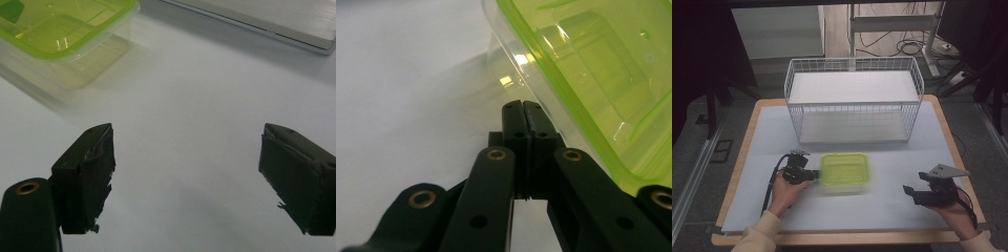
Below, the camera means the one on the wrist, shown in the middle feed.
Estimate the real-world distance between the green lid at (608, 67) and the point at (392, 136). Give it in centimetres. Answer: 16.6 centimetres
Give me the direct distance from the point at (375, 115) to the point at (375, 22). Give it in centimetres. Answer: 5.0 centimetres
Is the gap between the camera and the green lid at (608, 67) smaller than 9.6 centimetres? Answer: No
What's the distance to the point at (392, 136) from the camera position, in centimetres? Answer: 10.2 centimetres
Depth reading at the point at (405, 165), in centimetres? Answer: 10.1 centimetres
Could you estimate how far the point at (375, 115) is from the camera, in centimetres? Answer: 10.2 centimetres
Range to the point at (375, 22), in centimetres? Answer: 11.4 centimetres
